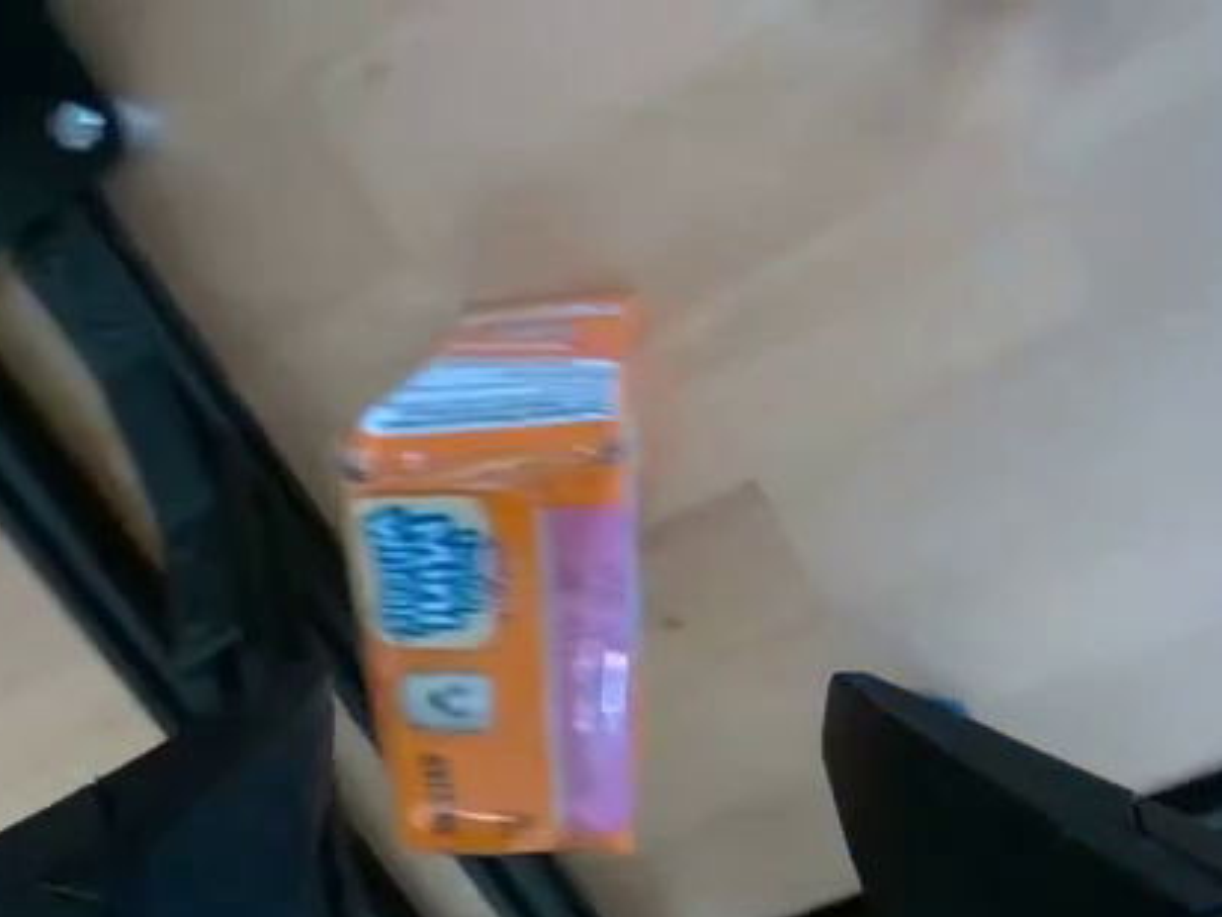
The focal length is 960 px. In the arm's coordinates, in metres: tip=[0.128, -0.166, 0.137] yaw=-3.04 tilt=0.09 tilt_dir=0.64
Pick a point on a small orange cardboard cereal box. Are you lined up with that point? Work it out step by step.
Small orange cardboard cereal box: pixel (493, 446)
Spot straight below the gripper: (574, 613)
Gap right in the image ≈ -0.011 m
Gap up in the image ≈ 0.022 m
Image right, in the arm's axes = (cos(yaw), sin(yaw)) = (cos(-3.04), sin(-3.04)) = (-0.995, -0.101)
Image up, in the arm's axes = (-sin(yaw), cos(yaw)) = (0.101, -0.995)
Move = gap right × image right + gap up × image up = -0.011 × (-0.995, -0.101) + 0.022 × (0.101, -0.995) = (0.013, -0.021) m
Goal = tip + move = (0.128, -0.166) + (0.013, -0.021) = (0.141, -0.187) m
Length of the move = √(0.013² + (-0.021)²) = 0.025 m
Lined up (within 0.02 m)? 0.025 ≥ 0.02, so no
